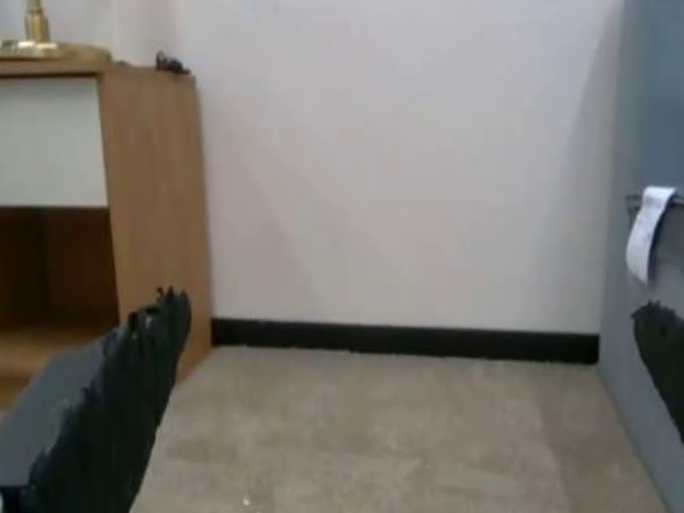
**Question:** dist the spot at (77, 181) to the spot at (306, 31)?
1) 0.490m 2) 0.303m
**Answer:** 1

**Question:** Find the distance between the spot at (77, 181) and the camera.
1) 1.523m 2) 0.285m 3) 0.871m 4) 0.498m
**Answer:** 3

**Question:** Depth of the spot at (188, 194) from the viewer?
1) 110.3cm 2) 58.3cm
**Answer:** 1

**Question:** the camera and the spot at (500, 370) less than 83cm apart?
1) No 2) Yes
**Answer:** 1

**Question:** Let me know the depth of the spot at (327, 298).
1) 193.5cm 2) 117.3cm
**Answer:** 2

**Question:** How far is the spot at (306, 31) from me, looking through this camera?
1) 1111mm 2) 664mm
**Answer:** 1

